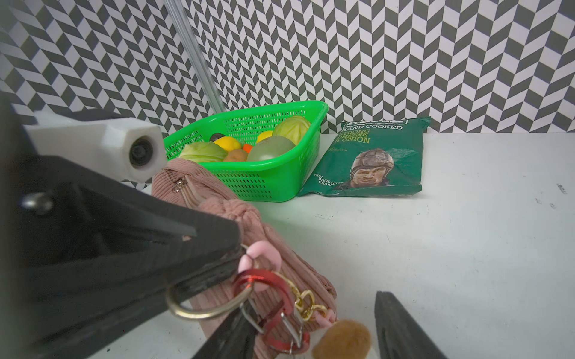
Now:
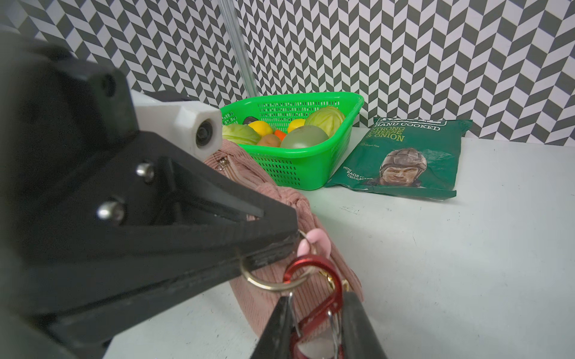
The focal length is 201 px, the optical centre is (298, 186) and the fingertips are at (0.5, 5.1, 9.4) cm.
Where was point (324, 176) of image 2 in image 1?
[295, 186]
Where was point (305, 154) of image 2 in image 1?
[272, 165]
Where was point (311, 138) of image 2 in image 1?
[277, 149]
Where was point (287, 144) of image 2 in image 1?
[253, 157]
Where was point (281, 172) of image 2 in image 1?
[250, 187]
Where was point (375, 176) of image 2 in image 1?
[346, 180]
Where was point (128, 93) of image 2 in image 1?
[23, 115]
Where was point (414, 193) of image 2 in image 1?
[384, 191]
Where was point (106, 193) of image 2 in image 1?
out of view
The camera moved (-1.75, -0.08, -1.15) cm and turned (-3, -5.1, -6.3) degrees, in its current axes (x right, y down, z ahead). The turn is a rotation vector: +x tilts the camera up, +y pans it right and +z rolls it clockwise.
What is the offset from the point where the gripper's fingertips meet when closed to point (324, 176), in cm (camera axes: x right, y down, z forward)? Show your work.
In image 1: (295, 186)
Lens distortion: small, but non-square pixels can throw off triangulation
Estimated depth ≈ 33.9 cm
Right of the camera ≈ 4.2 cm
Down from the camera ≈ -1.5 cm
Offset = (right, down, depth) - fingertips = (4.2, -1.5, 33.9) - (0.5, 5.1, 9.4) = (3.7, -6.6, 24.5) cm
Between the fingers? no
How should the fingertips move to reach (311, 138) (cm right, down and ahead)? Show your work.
In image 1: (277, 149)
Lens distortion: small
With the camera's turn undone = (277, 149) rotated by (3, 5.1, 6.3) degrees = (300, 137)
Shift in x = 300 - 311 = -11 px
Pixels from centre = 300 - 298 = 2 px
Depth = (focal length × move right - pixels from centre × move ahead) / shift = (201 × (-1.75) - 2 × (-1.15)) / (-11) = (-351.75 - (-2.3)) / (-11) = -349.45 / (-11) = 31.8 cm
Right of the camera ≈ 2.0 cm
Down from the camera ≈ -7.1 cm
Offset = (right, down, depth) - fingertips = (2.0, -7.1, 31.8) - (0.5, 5.1, 9.4) = (1.5, -12.2, 22.4) cm
Between the fingers? no
